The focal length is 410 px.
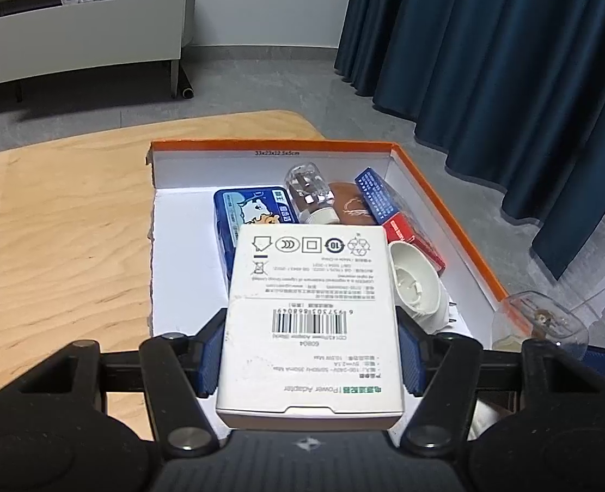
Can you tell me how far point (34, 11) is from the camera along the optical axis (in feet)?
2.648

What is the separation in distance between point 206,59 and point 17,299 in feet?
5.336

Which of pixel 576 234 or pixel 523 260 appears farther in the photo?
pixel 523 260

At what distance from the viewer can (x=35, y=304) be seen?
23.8cm

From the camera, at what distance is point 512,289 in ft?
2.923

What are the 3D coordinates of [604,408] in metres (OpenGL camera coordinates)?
(0.057, -0.032, -0.056)

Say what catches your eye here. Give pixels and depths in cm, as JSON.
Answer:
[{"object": "white power adapter box", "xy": [313, 321], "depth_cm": 13.0}, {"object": "wooden table", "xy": [41, 234], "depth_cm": 28.3}, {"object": "orange-rimmed tray", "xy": [419, 189], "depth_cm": 34.5}]

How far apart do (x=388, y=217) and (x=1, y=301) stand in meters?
0.296

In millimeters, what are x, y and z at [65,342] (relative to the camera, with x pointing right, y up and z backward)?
(-153, -64, -224)

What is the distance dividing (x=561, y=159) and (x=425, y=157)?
0.474 m

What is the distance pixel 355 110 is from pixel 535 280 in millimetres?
905

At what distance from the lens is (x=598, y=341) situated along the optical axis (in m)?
0.797

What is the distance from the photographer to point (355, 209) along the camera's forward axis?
1.073 feet

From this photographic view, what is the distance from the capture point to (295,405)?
115 millimetres

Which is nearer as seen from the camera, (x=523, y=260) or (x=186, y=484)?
(x=186, y=484)

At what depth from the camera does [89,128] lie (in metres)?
1.097

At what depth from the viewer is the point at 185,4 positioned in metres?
0.996

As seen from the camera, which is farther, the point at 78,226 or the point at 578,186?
the point at 578,186
